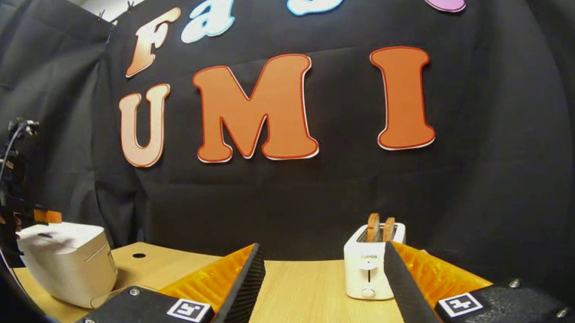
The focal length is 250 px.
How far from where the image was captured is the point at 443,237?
617 mm

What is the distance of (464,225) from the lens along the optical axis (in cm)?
56.2

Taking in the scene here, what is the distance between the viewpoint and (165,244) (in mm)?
911

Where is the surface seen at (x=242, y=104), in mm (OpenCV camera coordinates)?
(-131, -182, 686)

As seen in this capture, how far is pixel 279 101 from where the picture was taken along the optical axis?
25.84 inches

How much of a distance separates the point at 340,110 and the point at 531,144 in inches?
22.78

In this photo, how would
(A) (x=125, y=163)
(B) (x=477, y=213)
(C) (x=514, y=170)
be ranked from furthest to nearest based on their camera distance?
(A) (x=125, y=163) → (B) (x=477, y=213) → (C) (x=514, y=170)

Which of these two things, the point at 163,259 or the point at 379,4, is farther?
the point at 163,259

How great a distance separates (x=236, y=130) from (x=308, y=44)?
349 mm

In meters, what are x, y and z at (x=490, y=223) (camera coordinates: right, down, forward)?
(0.566, 0.225, 0.511)

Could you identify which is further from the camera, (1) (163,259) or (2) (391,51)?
(1) (163,259)

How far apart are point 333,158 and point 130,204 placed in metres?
0.973

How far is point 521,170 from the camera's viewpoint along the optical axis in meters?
0.452

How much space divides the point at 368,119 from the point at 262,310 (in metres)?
0.625

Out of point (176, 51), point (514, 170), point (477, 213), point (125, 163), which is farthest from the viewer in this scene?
point (125, 163)

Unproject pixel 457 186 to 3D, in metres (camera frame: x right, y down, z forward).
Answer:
(0.471, 0.091, 0.569)

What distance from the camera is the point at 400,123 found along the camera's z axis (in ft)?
1.928

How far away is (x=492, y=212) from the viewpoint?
50.6 centimetres

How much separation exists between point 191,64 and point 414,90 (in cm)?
72.9

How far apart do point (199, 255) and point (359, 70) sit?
3.023 feet

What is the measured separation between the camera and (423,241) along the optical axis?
0.653 meters

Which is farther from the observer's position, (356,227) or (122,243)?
(122,243)

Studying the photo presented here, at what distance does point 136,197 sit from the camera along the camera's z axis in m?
0.948
